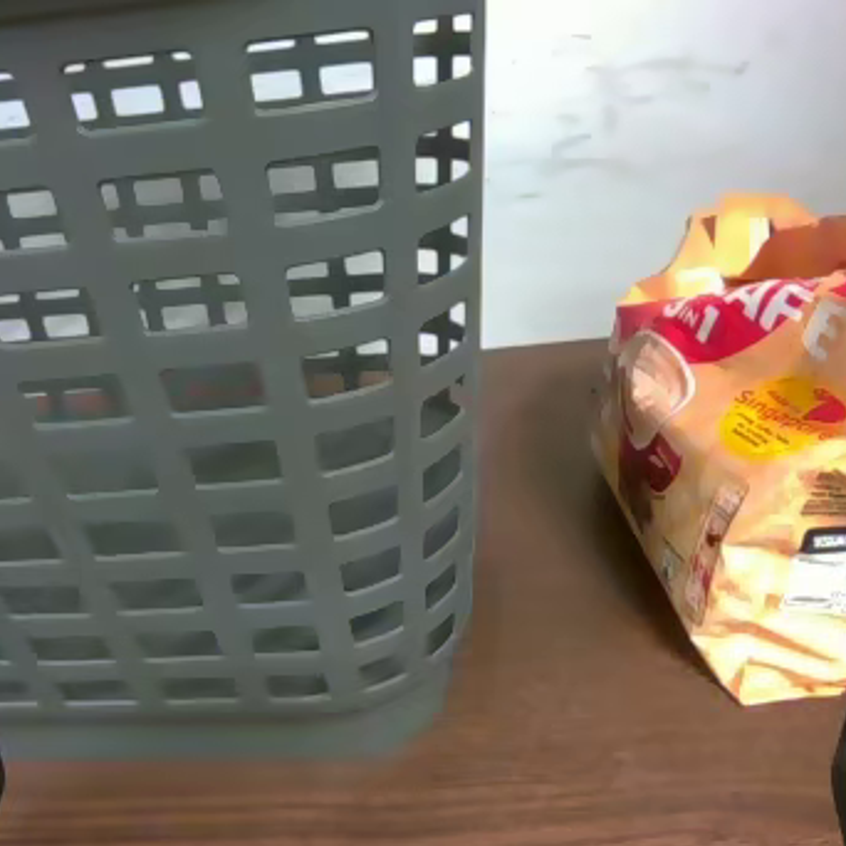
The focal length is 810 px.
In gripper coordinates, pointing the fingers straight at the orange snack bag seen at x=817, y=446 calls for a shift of 13.1 cm to the right and 4.3 cm down.
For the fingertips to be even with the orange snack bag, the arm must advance 17.5 cm.
